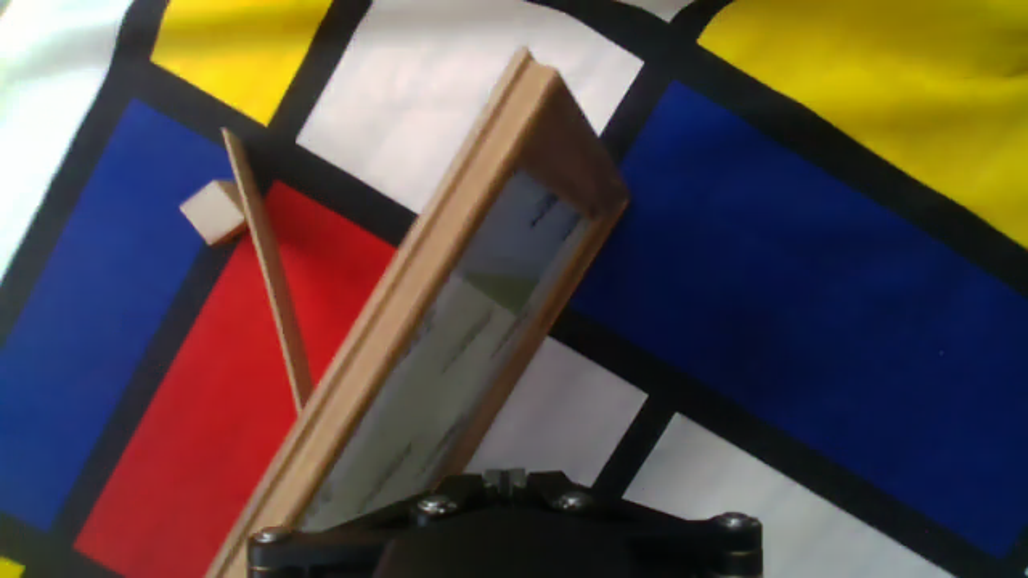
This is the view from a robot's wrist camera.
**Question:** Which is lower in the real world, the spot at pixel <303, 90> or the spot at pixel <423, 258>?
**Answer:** The spot at pixel <303, 90>

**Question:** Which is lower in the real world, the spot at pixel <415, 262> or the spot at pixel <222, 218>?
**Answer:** The spot at pixel <222, 218>

